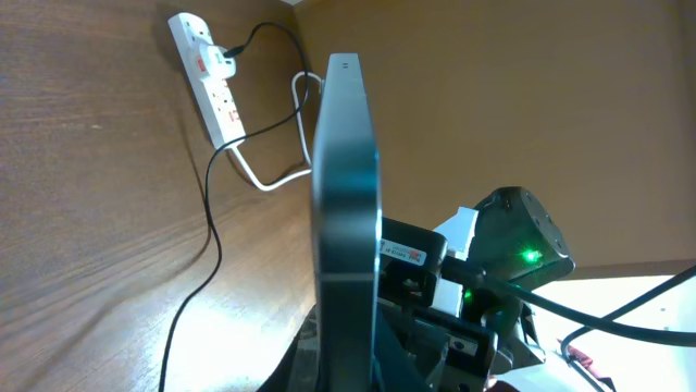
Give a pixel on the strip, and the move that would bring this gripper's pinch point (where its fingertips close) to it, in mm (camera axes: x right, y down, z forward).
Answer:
(224, 112), offset (-196, -167, 464)

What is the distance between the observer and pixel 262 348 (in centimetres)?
56.7

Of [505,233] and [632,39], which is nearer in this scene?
[505,233]

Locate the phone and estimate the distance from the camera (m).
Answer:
(346,196), 0.052 m

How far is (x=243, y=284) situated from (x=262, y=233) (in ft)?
0.331

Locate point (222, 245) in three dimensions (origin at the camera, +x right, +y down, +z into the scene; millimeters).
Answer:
(-191, 74, 533)

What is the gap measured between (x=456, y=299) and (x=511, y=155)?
722mm

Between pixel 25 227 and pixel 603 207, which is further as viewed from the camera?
pixel 603 207

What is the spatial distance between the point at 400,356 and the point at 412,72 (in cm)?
88.2

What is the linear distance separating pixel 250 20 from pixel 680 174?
37.42 inches

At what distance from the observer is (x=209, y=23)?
610mm

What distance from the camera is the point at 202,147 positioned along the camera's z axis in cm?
53.6

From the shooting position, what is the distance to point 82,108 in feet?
1.268

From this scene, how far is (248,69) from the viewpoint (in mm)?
690

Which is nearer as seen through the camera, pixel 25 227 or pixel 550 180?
pixel 25 227

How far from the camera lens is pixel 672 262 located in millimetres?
763

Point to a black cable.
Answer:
(218, 241)

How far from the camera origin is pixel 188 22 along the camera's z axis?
525 millimetres

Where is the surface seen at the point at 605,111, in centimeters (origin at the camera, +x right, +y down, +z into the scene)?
(55.0, -18.2, 74.9)

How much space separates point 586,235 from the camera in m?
0.811
